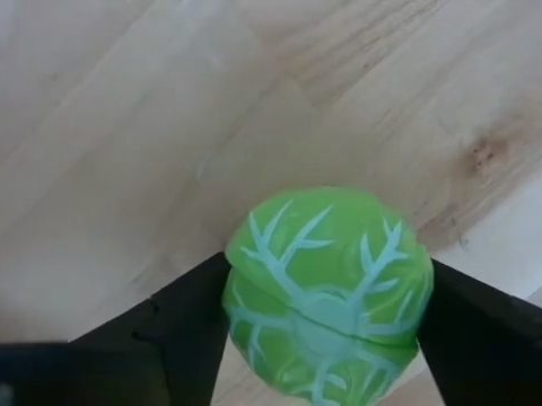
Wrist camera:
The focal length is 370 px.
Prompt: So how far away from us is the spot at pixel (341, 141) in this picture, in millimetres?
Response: 97 millimetres

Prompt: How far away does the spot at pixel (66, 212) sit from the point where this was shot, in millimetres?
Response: 101 millimetres

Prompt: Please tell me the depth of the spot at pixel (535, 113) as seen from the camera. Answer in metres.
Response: 0.097 metres

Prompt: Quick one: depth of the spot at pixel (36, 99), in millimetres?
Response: 91 millimetres

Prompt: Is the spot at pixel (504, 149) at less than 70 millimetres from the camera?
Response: No

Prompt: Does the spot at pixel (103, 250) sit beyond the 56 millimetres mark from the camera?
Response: Yes

